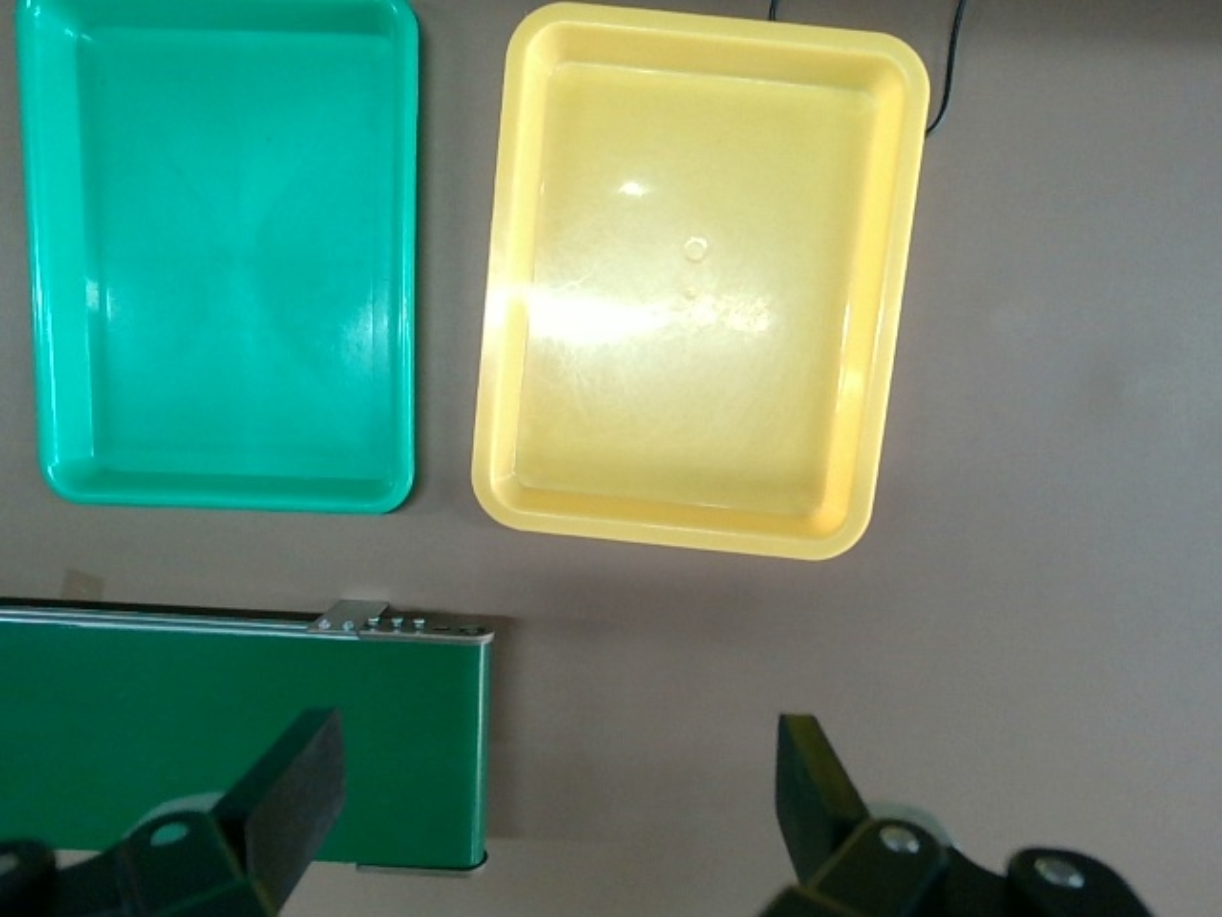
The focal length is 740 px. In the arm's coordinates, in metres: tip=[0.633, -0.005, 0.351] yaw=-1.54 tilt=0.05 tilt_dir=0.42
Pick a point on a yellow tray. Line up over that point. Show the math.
Yellow tray: at (707, 172)
Where the gripper would land: (604, 516)
Error right in the image: about 0.070 m
Error up in the image: about 0.227 m
Image right, in the arm's axes = (cos(yaw), sin(yaw)) = (cos(-1.54), sin(-1.54)) = (0.031, -1.000)
Image up, in the arm's axes = (-sin(yaw), cos(yaw)) = (1.000, 0.031)
Move = error right * image right + error up * image up = 0.070 * (0.031, -1.000) + 0.227 * (1.000, 0.031) = (0.229, -0.063) m
Goal = tip + move = (0.633, -0.005) + (0.229, -0.063) = (0.862, -0.068) m
Distance to move = sqrt(0.229^2 + (-0.063)^2) = 0.238 m
Lined up before the move (within 0.02 m)? 0.238 >= 0.02, so no
